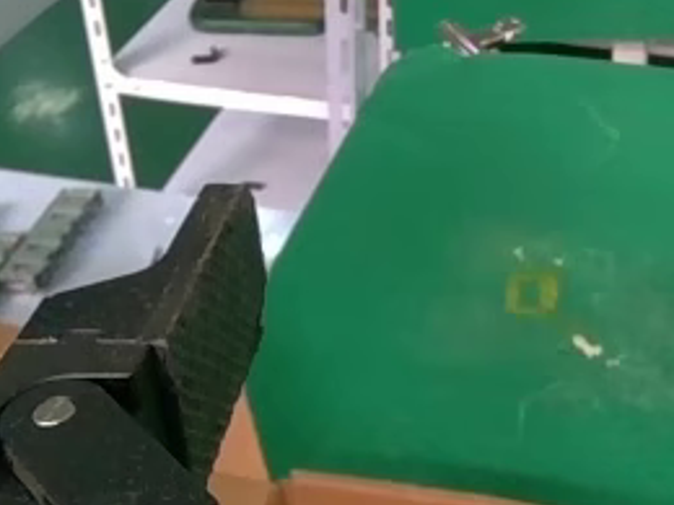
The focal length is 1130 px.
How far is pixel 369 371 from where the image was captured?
645 mm

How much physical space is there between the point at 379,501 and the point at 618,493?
0.130 meters

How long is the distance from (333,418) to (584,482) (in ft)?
0.451

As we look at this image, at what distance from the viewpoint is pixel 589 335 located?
0.651m

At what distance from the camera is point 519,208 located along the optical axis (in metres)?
0.753

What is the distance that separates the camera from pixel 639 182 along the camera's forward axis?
2.510 ft

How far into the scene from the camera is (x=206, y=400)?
133 millimetres

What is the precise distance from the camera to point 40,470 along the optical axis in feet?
0.344

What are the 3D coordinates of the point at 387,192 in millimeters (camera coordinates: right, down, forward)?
(37, -41, 773)

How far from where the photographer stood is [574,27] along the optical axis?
1.429 m

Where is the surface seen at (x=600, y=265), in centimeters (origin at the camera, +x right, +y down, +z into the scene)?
(16.7, 0.9, 70.0)

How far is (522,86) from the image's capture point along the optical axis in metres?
0.872

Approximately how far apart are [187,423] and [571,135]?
0.721 metres

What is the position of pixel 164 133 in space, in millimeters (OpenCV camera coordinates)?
(-317, -232, 2234)

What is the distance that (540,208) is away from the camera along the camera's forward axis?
75.2 centimetres
